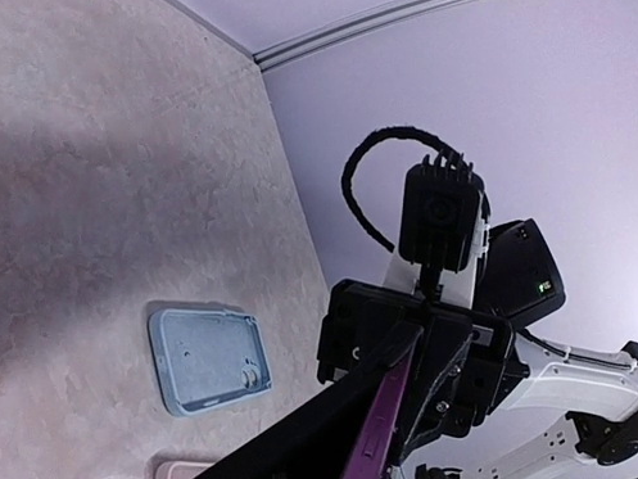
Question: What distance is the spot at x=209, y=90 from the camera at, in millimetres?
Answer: Around 506 millimetres

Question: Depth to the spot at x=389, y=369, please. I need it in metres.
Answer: Around 0.135 metres

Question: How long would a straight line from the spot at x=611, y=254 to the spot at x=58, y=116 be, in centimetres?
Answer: Around 79.8 centimetres

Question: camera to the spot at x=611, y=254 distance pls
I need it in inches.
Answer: Around 26.4 inches

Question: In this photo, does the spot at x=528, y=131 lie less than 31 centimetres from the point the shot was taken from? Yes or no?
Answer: No

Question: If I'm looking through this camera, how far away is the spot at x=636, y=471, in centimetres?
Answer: Around 67.1 centimetres

